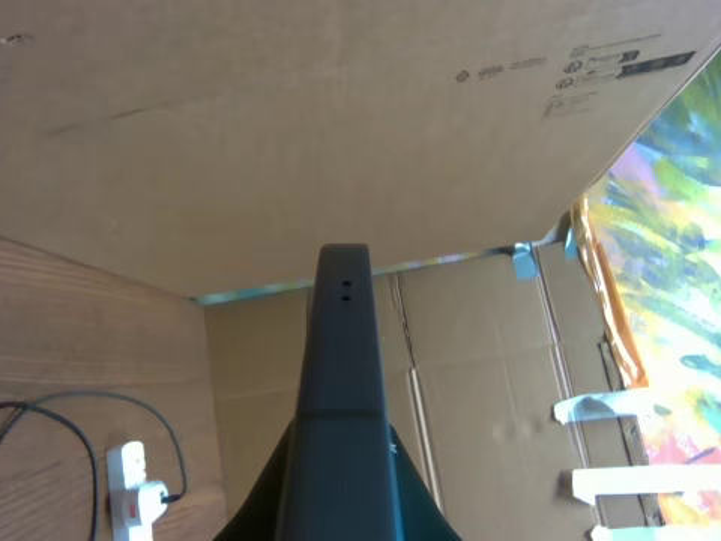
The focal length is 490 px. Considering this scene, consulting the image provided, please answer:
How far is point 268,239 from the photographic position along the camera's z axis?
727mm

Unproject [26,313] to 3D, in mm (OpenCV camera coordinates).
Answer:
(-389, 50, 555)

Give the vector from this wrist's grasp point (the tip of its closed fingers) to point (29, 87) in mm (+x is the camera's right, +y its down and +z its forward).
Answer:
(-224, -159, 232)

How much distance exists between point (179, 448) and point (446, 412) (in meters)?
0.522

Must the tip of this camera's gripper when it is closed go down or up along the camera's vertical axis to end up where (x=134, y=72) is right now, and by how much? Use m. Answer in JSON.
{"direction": "up", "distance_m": 0.172}

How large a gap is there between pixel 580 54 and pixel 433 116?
13.4 cm

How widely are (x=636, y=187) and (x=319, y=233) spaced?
751 mm

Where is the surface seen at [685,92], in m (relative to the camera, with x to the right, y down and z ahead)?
(0.740, -0.405, 1.117)

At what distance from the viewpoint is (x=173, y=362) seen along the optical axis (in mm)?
902

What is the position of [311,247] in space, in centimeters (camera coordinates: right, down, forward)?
(-8.1, -3.9, 81.0)

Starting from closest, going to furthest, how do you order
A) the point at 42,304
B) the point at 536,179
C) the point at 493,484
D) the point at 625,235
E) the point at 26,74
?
the point at 26,74 < the point at 42,304 < the point at 536,179 < the point at 493,484 < the point at 625,235

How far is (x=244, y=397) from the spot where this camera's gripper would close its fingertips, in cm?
101.8

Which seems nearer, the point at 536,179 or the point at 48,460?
the point at 48,460

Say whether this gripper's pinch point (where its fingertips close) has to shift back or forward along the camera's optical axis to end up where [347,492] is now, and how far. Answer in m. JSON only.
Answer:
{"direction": "back", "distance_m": 0.030}

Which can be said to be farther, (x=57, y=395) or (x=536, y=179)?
(x=536, y=179)

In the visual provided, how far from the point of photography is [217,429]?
3.418ft

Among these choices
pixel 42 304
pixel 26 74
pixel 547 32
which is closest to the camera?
pixel 26 74

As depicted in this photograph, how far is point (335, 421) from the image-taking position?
0.076m

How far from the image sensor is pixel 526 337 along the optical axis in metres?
1.023

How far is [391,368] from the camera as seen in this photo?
3.397 feet

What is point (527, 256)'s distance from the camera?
105.7 cm

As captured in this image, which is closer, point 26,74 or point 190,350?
point 26,74

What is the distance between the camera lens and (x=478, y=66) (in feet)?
1.340

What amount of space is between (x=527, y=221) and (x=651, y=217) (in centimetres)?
35.6

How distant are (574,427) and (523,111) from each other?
725mm

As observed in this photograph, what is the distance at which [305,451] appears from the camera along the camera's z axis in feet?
0.234
